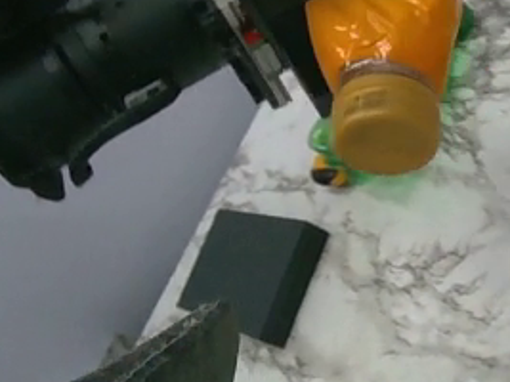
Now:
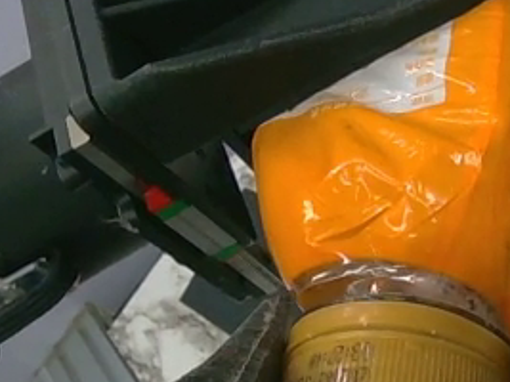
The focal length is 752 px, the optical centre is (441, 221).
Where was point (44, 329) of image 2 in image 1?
[84, 360]
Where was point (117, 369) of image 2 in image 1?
hidden
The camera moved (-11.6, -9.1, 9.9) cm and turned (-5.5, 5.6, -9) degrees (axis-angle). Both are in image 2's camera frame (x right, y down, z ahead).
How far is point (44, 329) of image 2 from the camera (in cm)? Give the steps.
In image 1: (84, 360)
Lens distortion: small
Without the rotation = (84, 360) rotated by (5.5, -5.6, 9) degrees = (-19, 226)
Parallax in y = 226 - 329 = -103 px
Pixels from centre = 226 - 221 = 5 px
Depth = (focal length * move down - pixels from centre * move ahead) / parallax = (752 * (-9.1) - 5 * 9.9) / (-103) = (-6843.2 - 49.5) / (-103) = -6892.7 / (-103) = 66.9 cm
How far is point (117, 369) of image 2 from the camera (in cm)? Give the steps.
In image 1: hidden, so can't triangulate
Estimated depth ~ 61.0 cm
